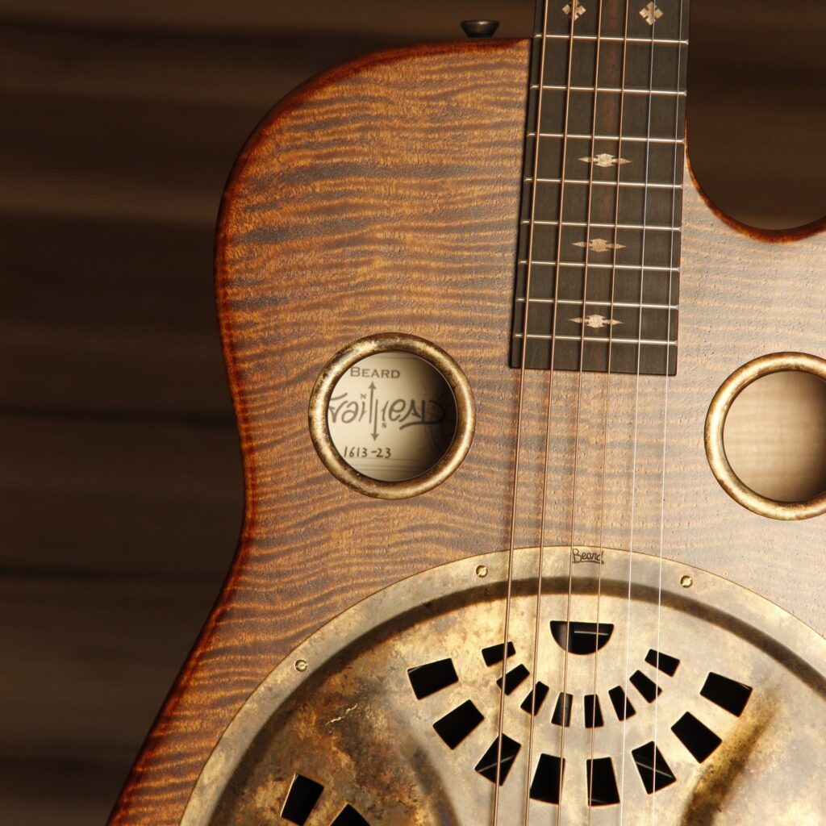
| the 1613-23 serial number depth value | 63 centimetres |
| the fret wire near (x=604, y=304) depth value | 62 centimetres |
| the diamond fret marker inlay near (x=605, y=160) depth value | 62 centimetres |
| the brass soundhole ring near (x=449, y=379) depth value | 61 centimetres |
| the guitar string near (x=668, y=376) depth value | 61 centimetres |
